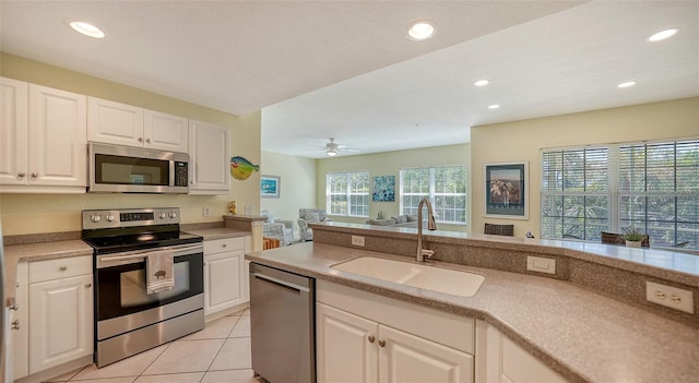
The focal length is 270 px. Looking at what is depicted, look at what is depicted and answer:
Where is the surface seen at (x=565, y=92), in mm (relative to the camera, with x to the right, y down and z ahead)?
(2584, -1191, 3279)

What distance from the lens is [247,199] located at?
12.2 ft

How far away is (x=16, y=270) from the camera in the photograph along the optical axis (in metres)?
1.67

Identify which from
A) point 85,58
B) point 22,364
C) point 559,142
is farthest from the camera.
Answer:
point 559,142

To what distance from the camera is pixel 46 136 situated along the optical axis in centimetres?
208

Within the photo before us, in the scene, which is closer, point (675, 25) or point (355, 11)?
point (355, 11)

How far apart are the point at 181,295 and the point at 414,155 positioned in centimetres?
626

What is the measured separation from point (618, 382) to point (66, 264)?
2.97 meters

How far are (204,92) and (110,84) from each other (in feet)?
2.62

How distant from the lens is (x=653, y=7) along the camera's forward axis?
5.90ft

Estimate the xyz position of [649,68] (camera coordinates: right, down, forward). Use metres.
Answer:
(2.94, -1.21, 2.68)

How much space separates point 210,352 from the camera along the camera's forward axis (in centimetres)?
229

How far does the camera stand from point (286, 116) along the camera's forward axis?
4.29 metres

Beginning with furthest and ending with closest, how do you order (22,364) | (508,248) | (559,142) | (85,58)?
(559,142), (85,58), (22,364), (508,248)

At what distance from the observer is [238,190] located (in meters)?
3.62

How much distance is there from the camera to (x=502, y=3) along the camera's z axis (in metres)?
1.46

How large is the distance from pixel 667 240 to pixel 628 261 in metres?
4.14

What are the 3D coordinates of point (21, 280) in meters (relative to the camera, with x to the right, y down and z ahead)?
(-2.11, 0.58, 1.76)

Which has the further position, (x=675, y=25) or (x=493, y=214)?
(x=493, y=214)

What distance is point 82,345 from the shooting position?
204 cm

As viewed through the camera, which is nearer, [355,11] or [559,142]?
[355,11]

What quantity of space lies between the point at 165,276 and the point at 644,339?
2.87 meters

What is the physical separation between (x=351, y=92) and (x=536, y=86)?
211 centimetres
